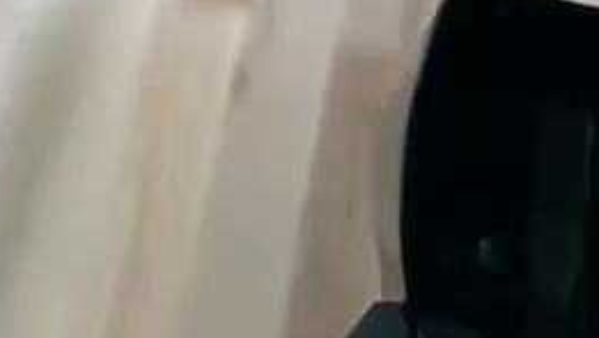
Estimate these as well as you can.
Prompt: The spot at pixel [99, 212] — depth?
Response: 0.352 m

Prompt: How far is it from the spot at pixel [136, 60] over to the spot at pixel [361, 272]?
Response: 0.161 m

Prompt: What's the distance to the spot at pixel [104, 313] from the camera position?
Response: 0.329 m

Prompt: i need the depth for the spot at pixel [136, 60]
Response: 0.388 m

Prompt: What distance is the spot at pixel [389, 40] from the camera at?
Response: 0.377 m

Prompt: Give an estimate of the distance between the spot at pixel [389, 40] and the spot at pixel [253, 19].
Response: 0.071 m

